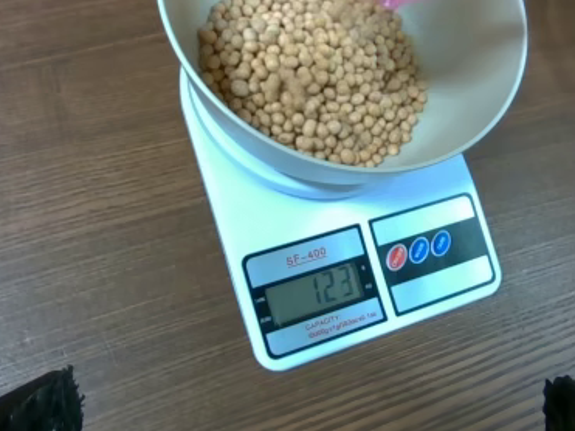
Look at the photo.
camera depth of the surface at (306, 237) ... 10.6 in
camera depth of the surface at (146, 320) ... 10.5 in
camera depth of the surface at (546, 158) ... 13.0 in
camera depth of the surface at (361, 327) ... 10.5 in
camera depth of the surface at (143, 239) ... 10.9 in
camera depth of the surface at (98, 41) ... 12.0 in
